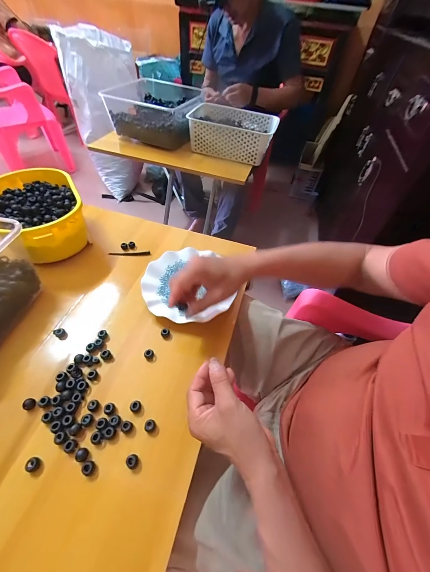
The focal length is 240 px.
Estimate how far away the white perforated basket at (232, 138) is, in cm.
91.0
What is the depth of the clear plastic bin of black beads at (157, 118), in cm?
96.1
